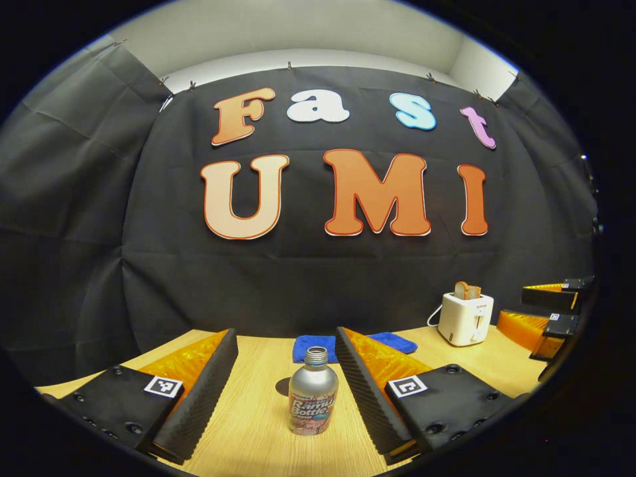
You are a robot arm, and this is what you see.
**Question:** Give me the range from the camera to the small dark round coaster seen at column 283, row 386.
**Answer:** About 32 centimeters

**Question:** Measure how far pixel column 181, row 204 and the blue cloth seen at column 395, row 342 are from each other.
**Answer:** About 79 centimeters

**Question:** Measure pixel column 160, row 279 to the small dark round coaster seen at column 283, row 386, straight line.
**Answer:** About 52 centimeters

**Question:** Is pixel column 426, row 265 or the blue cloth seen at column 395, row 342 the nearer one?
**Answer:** The blue cloth seen at column 395, row 342

